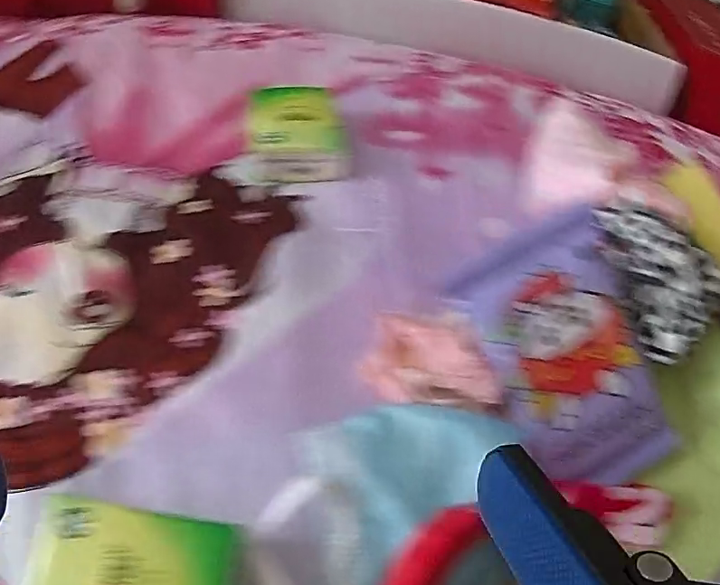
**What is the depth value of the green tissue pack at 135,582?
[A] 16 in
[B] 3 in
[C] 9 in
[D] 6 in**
D

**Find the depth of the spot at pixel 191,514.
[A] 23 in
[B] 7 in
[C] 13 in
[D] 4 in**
B

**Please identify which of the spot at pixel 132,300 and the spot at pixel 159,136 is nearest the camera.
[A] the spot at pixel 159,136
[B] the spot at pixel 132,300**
B

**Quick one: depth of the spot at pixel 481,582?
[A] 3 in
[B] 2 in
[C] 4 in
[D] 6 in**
D

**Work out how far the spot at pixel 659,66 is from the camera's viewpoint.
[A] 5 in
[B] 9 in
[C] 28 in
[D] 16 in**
D

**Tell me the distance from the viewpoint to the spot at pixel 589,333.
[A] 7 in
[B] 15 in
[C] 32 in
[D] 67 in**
A

